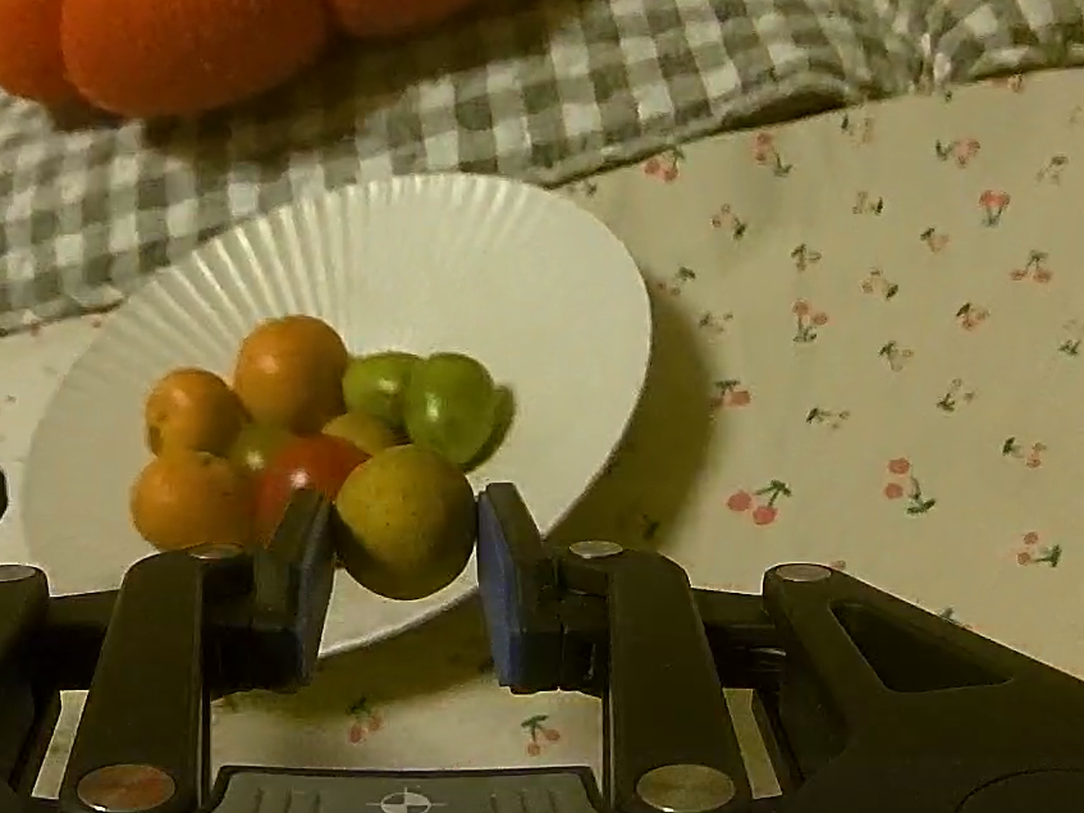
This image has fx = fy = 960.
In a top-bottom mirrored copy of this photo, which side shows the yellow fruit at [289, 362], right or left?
left
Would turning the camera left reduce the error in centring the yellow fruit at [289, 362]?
yes
